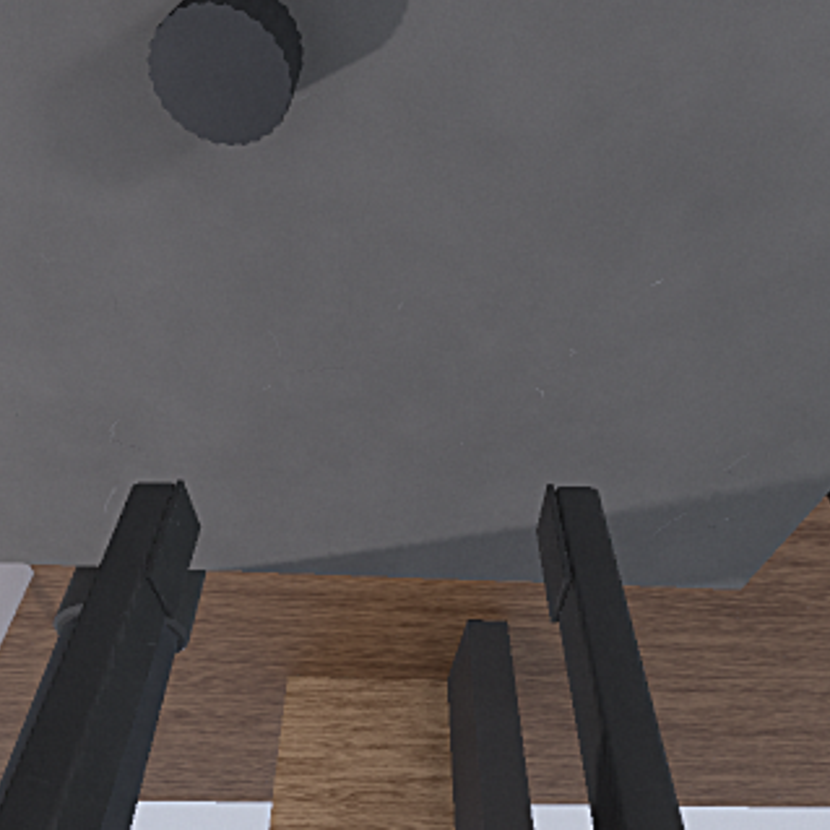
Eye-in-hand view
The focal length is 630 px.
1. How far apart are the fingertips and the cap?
0.127 m
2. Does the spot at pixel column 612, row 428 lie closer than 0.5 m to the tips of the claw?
yes
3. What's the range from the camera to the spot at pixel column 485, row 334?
0.282 m
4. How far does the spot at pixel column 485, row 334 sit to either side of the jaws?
0.041 m to the right
